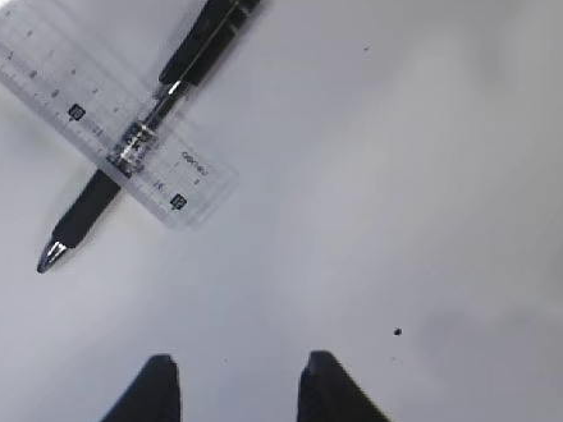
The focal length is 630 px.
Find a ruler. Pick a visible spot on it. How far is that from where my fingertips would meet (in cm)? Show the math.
Where the fingertips would meet: at (235, 372), depth ≈ 12.1 cm
Ruler: at (15, 35), depth ≈ 23.8 cm
Forward = object depth - fingertip depth = 23.8 - 12.1 = 11.7 cm
Right of the fingertips ≈ -8.4 cm
Down from the fingertips ≈ -10.3 cm
Distance = √(forward² + right² + down²) = √(11.7² + (-8.4)² + (-10.3)²) = 17.7 cm
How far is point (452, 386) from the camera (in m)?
0.28
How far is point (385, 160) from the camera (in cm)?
25.7
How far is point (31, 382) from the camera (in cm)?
26.7
